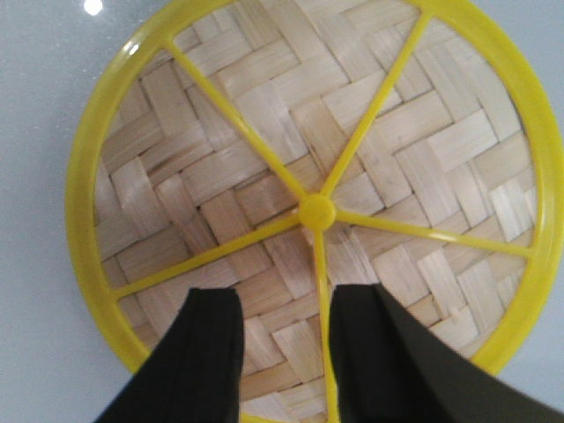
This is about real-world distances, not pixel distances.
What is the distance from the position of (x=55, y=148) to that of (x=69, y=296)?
0.072 metres

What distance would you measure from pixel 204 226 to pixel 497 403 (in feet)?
0.421

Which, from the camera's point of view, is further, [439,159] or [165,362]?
[439,159]

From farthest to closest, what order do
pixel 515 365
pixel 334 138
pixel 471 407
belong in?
1. pixel 515 365
2. pixel 334 138
3. pixel 471 407

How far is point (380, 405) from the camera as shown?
0.075 m

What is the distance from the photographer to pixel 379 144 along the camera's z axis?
0.173 m

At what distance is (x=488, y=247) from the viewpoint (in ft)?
0.599

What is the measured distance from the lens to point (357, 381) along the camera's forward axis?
81mm

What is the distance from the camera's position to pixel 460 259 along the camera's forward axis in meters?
0.181

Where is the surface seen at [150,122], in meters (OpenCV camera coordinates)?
(-0.054, -0.033, 0.184)

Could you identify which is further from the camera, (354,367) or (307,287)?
(307,287)

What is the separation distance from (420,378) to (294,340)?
0.111 m

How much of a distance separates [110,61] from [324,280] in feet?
0.431

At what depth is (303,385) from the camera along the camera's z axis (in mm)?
186

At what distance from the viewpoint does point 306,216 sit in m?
0.170

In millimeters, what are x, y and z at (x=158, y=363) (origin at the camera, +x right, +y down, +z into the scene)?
(-23, 31, 82)

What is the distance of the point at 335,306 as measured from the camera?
0.106 metres

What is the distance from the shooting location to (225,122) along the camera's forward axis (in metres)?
0.176

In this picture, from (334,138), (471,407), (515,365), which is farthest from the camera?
(515,365)

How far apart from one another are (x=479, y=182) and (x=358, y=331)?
0.376ft

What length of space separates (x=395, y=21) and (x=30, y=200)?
188mm

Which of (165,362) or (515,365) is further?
(515,365)

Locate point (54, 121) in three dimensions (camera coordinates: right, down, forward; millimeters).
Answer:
(-109, -39, 212)
